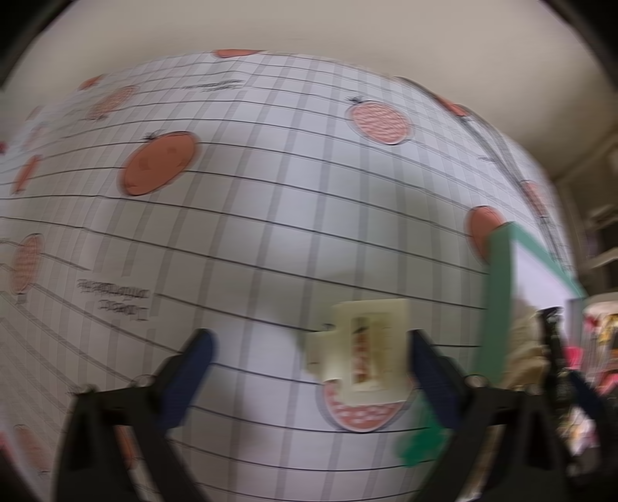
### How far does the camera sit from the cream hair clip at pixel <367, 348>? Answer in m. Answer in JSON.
{"answer_m": 0.101}

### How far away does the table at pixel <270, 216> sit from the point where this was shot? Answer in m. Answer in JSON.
{"answer_m": 0.144}

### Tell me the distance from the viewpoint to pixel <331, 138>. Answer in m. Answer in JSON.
{"answer_m": 0.170}

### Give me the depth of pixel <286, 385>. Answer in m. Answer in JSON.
{"answer_m": 0.118}

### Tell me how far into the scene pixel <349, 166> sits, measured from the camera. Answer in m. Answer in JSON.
{"answer_m": 0.164}

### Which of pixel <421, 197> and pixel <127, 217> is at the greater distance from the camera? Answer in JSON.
{"answer": "pixel <421, 197>"}

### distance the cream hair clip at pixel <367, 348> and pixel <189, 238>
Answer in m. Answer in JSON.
{"answer_m": 0.118}

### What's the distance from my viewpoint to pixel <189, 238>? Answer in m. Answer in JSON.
{"answer_m": 0.133}

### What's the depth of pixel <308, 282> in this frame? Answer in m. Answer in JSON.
{"answer_m": 0.136}

